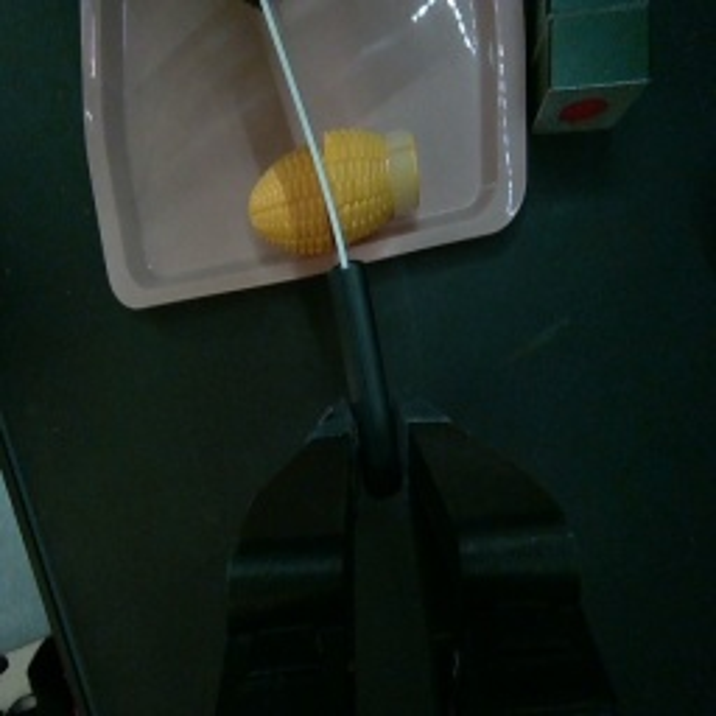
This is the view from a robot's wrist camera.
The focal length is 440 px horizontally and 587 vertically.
The spot at pixel (99, 406) — depth?
9.5 inches
Do you think the spot at pixel (74, 342) or the spot at pixel (392, 241) is closer to the camera?
the spot at pixel (392, 241)
Need to know if the spot at pixel (163, 286) is further from the camera than the spot at pixel (516, 541).
yes
how far apart the spot at pixel (236, 367) and the spot at pixel (392, 241)
3.7 inches
quick q: the spot at pixel (236, 367) under 5 inches from the cam?
no
Give me the depth of the spot at pixel (585, 432).
7.9 inches
Taking depth into account, what's the distance between the spot at pixel (99, 406) and the spot at pixel (516, 541)?
9.5 inches
Tell me the distance between the spot at pixel (163, 286) and the spot at pixel (74, 342).
2.6 inches
